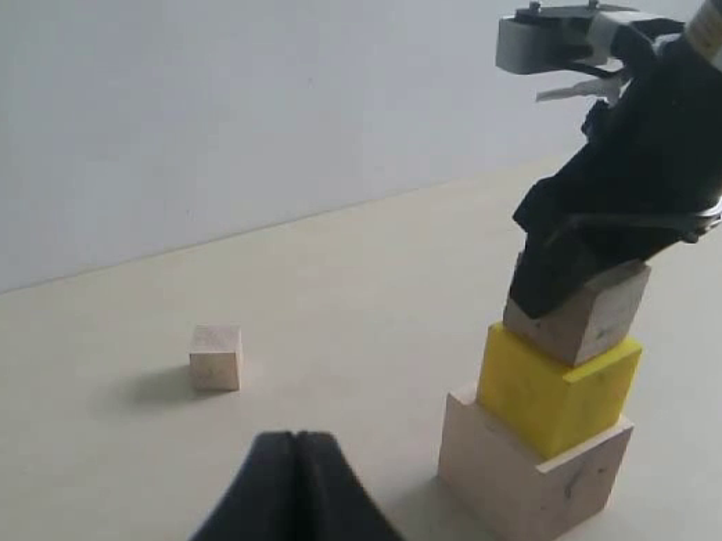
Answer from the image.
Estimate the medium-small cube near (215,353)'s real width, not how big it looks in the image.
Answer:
Approx. 4.2 cm.
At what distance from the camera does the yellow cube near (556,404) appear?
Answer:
Approx. 37.5 cm.
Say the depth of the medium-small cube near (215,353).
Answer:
Approx. 55.0 cm.
